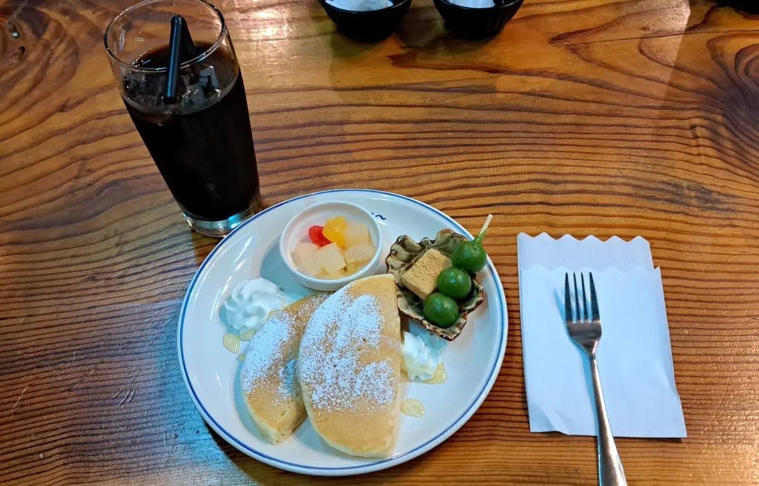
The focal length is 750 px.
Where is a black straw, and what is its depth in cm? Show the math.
Location: (177, 55)
Edges: (169, 104), (183, 17)
Apparent span = √((183 - 169)² + (104 - 17)²) = 88 px
True span ≈ 5.8 cm
Depth = focal length · true span / apparent span = 750 · 5.8 / 88 = 49.4 cm
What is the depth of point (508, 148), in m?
0.665
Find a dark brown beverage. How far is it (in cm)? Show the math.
Location: (198, 132)
Edges: (162, 47), (231, 216)
Apparent span = √((231 - 162)² + (216 - 47)²) = 183 px
True span ≈ 13.0 cm
Depth = focal length · true span / apparent span = 750 · 13.0 / 183 = 53.3 cm
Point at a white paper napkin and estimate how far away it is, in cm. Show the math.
Location: (616, 349)
Edges: (565, 238), (630, 435)
Apparent span = √((630 - 565)² + (435 - 238)²) = 207 px
True span ≈ 14.8 cm
Depth = focal length · true span / apparent span = 750 · 14.8 / 207 = 53.6 cm
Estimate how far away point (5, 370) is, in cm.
55.7
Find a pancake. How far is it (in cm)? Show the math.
Location: (354, 368)
Edges: (352, 455), (357, 280)
Apparent span = √((357 - 352)² + (455 - 280)²) = 175 px
True span ≈ 11.6 cm
Depth = focal length · true span / apparent span = 750 · 11.6 / 175 = 49.7 cm
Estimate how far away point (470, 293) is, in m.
0.544
